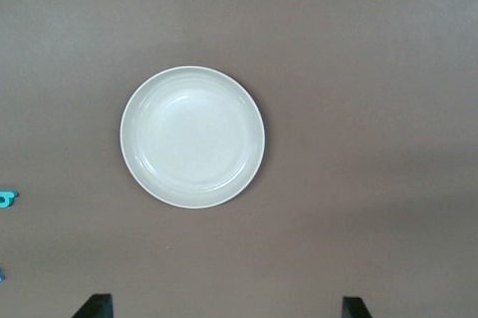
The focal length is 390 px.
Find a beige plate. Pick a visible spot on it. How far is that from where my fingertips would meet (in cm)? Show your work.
Where the fingertips would meet: pixel (230, 305), depth ≈ 16.4 cm
Beige plate: pixel (192, 137), depth ≈ 55.4 cm
Forward = object depth - fingertip depth = 55.4 - 16.4 = 39.0 cm
Right of the fingertips ≈ -8.1 cm
Down from the fingertips ≈ -9.7 cm
Total distance = √(forward² + right² + down²) = √(39.0² + (-8.1)² + (-9.7)²) = 41.0 cm
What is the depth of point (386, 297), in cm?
61.5
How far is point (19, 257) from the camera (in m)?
0.603
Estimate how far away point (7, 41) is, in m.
0.530
